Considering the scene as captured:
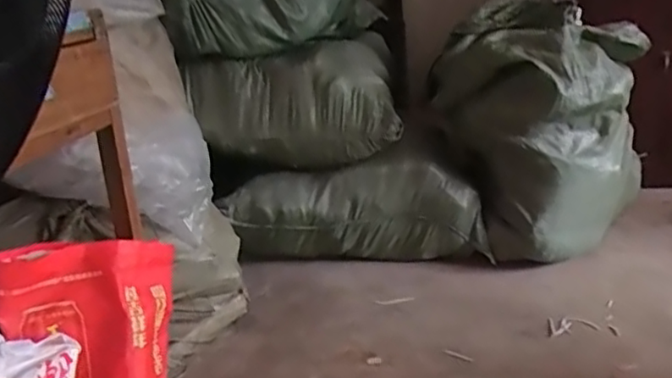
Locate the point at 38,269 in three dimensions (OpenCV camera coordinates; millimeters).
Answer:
(-561, 151, 1173)

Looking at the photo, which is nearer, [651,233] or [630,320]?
[630,320]

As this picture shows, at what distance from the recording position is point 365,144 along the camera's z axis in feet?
5.765

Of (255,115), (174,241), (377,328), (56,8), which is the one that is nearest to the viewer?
(56,8)

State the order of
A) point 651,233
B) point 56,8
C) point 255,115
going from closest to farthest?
point 56,8, point 255,115, point 651,233

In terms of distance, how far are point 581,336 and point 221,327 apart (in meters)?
0.874

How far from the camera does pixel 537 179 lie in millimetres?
1667

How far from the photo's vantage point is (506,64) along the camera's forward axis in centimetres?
161.7

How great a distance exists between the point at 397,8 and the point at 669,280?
149.1 centimetres

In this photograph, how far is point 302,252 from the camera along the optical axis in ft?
6.101

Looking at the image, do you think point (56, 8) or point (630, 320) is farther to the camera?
point (630, 320)

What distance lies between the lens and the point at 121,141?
1.209 metres

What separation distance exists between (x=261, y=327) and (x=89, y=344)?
1.570 ft

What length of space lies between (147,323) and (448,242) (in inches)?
36.01

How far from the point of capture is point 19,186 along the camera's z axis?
1237 mm

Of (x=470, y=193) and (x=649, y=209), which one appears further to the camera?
(x=649, y=209)

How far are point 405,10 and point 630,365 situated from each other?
1735mm

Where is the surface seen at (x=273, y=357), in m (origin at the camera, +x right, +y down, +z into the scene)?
(-0.147, 0.398, 1.472)

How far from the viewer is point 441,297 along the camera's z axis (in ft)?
5.543

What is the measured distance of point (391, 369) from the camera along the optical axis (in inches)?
54.98

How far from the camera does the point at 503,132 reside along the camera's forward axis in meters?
1.687

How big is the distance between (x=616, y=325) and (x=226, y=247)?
3.115ft

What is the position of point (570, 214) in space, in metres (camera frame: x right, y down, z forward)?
(0.645, 0.069, 1.707)
